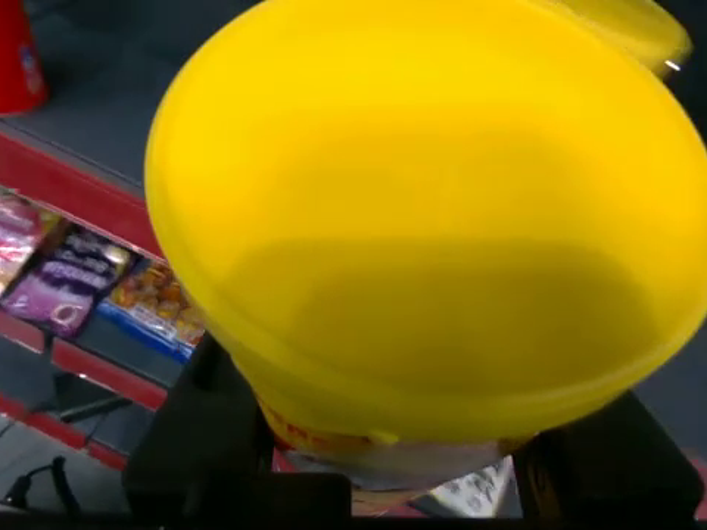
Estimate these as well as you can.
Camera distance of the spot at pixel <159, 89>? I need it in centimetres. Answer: That's 40 cm.
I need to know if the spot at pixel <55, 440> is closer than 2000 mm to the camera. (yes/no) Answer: yes
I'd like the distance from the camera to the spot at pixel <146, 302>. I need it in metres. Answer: Its depth is about 0.69 m.
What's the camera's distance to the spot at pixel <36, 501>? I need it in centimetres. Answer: About 94 cm from the camera.
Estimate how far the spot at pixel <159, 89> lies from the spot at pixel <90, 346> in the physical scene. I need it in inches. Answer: Approximately 17 in.
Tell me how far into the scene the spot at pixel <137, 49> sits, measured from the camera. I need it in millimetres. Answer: 423 mm.
